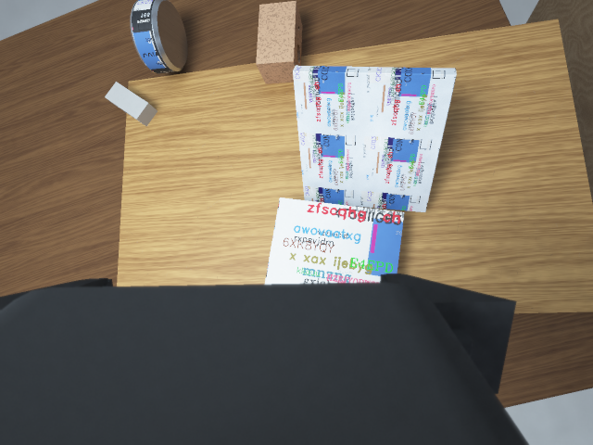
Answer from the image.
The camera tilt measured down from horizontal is 75°.
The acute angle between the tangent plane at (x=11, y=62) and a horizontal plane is 0°.
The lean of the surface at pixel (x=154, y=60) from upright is 15°.
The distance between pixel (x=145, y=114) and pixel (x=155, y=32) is 10.2 centimeters.
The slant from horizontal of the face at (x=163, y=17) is 90°.
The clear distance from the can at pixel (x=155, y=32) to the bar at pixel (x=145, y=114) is 3.7 centimeters.
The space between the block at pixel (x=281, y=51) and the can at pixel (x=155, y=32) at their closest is 11.0 centimeters.
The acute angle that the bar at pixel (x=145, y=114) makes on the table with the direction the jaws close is 37°.
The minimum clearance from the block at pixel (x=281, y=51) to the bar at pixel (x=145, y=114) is 15.1 centimeters.
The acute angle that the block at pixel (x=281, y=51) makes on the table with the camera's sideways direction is 88°.
